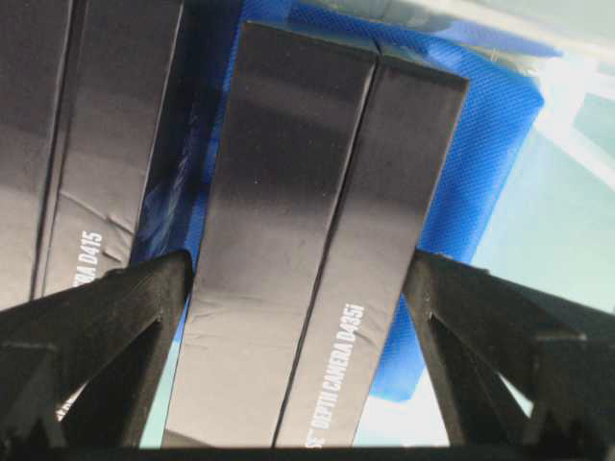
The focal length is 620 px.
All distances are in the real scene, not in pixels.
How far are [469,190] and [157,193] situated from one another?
118 mm

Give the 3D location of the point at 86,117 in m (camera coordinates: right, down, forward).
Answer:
(-0.050, -0.029, 0.145)

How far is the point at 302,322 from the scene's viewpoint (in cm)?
15.6

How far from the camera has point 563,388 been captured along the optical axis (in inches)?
3.33

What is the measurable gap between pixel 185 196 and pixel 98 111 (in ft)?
0.26

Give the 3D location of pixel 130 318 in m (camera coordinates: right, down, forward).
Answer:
(-0.034, 0.015, 0.121)

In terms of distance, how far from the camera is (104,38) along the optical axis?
0.454 feet

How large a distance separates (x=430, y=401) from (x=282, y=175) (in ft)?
0.51

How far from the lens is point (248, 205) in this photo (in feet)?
0.47

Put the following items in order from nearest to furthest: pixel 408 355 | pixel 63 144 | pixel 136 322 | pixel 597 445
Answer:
pixel 597 445
pixel 136 322
pixel 63 144
pixel 408 355

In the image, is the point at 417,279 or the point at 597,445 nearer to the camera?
the point at 597,445

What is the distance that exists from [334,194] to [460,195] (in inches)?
3.99

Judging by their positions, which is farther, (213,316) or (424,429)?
(424,429)

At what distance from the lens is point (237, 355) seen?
15.9 cm

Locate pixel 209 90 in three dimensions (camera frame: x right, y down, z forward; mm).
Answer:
(-31, -50, 209)

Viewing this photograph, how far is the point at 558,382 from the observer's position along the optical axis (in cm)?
8.6

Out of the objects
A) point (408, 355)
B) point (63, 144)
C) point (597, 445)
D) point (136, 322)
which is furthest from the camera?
point (408, 355)

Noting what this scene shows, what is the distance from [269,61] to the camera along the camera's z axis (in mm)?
131

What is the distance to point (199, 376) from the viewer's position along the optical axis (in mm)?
161

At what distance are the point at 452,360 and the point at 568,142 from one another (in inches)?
4.48

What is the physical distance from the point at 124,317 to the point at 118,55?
60 millimetres

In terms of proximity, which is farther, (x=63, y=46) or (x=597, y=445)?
(x=63, y=46)

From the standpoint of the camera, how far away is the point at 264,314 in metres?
0.15
